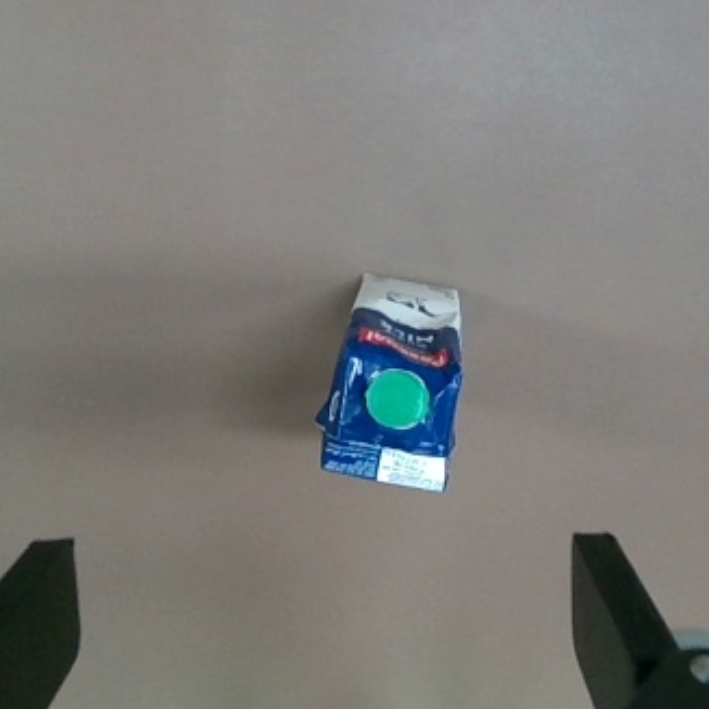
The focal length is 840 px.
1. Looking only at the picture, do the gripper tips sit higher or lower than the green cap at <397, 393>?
In the picture, the gripper tips appear lower than the green cap at <397, 393>.
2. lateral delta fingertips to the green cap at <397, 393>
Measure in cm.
It's 2.3 cm to the right.
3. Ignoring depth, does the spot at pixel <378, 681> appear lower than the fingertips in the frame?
Yes.
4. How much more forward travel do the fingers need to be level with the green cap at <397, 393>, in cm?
Approx. 29.6 cm.
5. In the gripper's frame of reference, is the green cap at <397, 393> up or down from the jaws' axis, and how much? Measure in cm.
Go 5.8 cm down.
